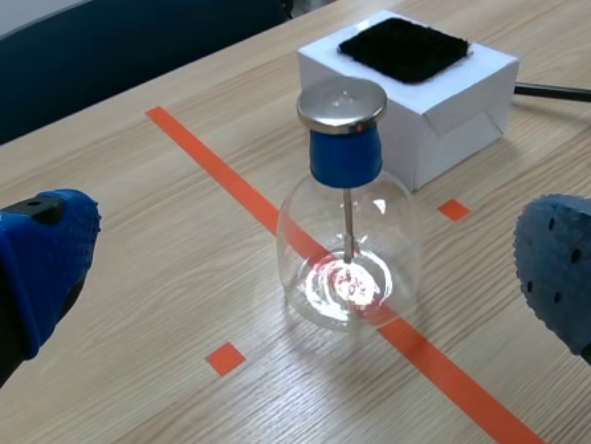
camera distance difference the point at <302, 7> vs the rod seen at <570, 93> (centimetres): 203.6
range to the point at <166, 361> (centimetres): 34.7
the point at <101, 49> observed depth (centimetres): 64.6
the point at <263, 49> depth (centimetres): 66.4
the point at <5, 90> camera distance (centimetres): 58.2
farther from camera (the point at <304, 432> vs the point at <569, 202>): point at <304, 432>
